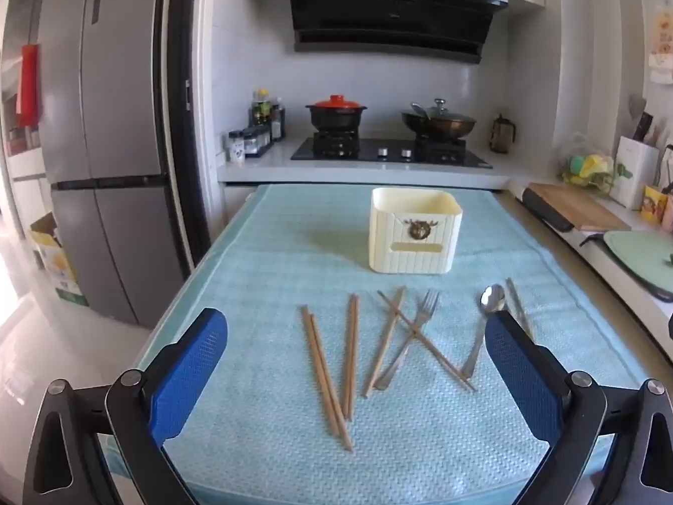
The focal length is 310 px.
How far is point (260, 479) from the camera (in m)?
0.219
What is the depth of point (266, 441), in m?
0.261
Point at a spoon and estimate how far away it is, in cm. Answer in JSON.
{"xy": [491, 300], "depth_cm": 47.0}
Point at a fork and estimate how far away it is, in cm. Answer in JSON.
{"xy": [427, 309], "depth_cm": 47.4}
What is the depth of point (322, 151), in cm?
117.1
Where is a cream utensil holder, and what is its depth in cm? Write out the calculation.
Location: (413, 232)
Endpoints: (370, 228), (457, 234)
Span in pixels = sqrt((457 - 370)^2 + (234 - 228)^2) = 87 px
True span: about 15.7 cm
Depth = focal length * true span / span in pixels = 310 * 15.7 / 87 = 55.9 cm
